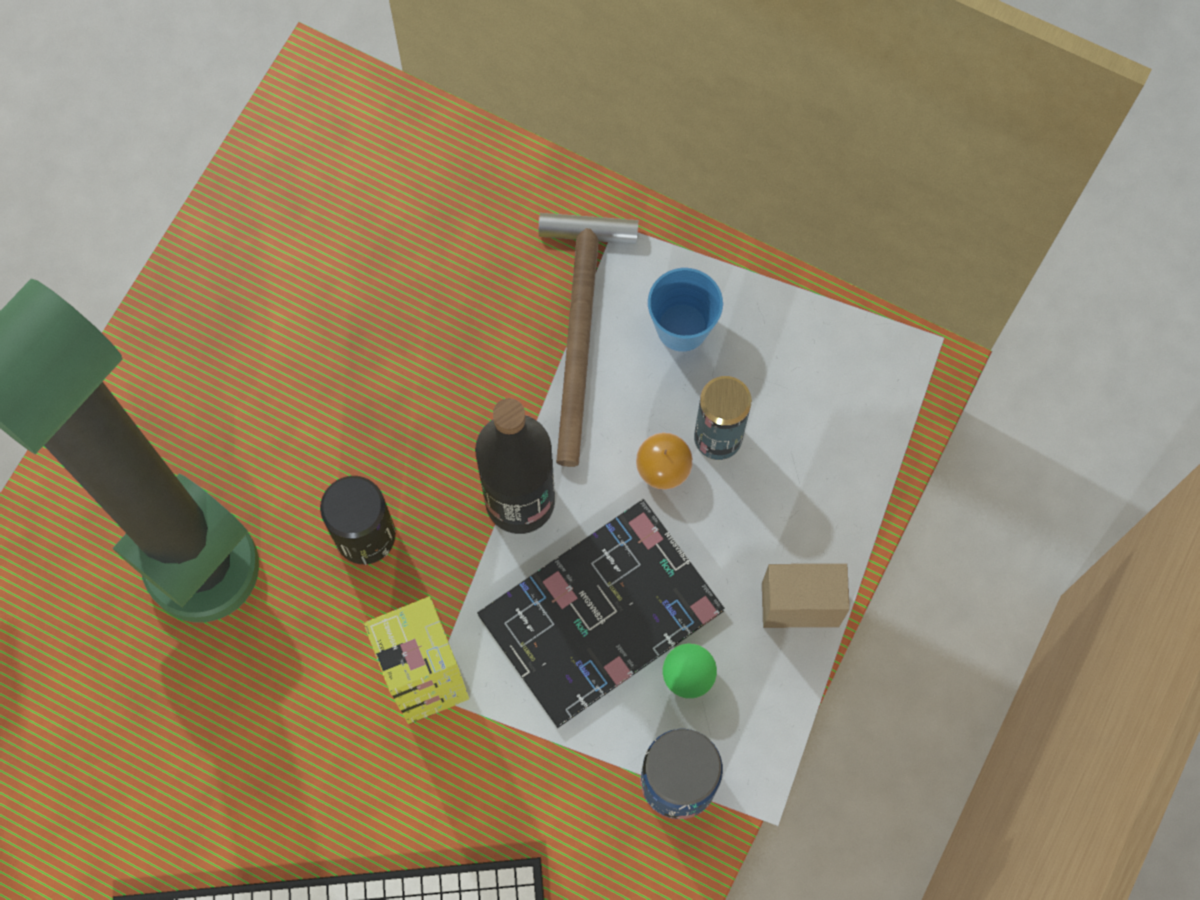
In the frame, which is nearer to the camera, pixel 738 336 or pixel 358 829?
pixel 358 829

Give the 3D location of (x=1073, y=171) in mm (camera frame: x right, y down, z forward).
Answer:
(512, -301, 2094)

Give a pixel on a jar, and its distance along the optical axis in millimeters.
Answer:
(681, 773), 1894 millimeters

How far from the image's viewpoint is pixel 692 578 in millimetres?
2050

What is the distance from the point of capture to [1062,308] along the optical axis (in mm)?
2945

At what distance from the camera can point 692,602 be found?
2.043m

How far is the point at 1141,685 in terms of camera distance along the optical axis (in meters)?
1.870

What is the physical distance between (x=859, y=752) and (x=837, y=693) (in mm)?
89

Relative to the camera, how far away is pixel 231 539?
6.369ft

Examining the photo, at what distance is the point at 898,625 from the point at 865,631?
1.93 inches

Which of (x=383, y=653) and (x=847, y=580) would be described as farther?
(x=847, y=580)

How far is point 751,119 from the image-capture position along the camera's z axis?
234.7cm

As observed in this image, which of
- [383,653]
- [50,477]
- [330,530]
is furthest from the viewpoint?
[50,477]

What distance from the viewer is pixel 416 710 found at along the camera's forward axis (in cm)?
196.6

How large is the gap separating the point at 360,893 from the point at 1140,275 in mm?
1633

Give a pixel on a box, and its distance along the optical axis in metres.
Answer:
(805, 595), 1.970 metres

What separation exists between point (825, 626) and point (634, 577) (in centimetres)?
20.8

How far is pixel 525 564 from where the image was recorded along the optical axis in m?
2.069

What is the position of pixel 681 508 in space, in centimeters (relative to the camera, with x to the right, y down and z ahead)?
(8.8, 6.3, 208.8)
